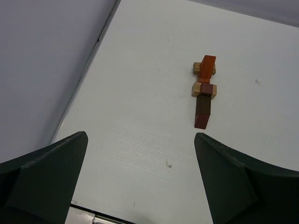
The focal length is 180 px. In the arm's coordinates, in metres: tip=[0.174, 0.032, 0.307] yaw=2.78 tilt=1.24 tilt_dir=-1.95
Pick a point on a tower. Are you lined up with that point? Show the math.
Tower: at (205, 91)
Where the gripper would land, going straight down: (140, 167)
Offset right in the picture ≈ 0.161 m
Offset up in the picture ≈ 0.183 m
Picture right, in the arm's axes = (cos(yaw), sin(yaw)) = (cos(2.78), sin(2.78)) = (-0.935, 0.354)
Picture up, in the arm's axes = (-sin(yaw), cos(yaw)) = (-0.354, -0.935)
Move = offset right × picture right + offset up × picture up = 0.161 × (-0.935, 0.354) + 0.183 × (-0.354, -0.935) = (-0.215, -0.114) m
New position = tip + move = (0.174, 0.032) + (-0.215, -0.114) = (-0.041, -0.082) m
Distance to move = √((-0.215)² + (-0.114)²) = 0.243 m
Lined up (within 0.02 m)? 0.243 ≥ 0.02, so no
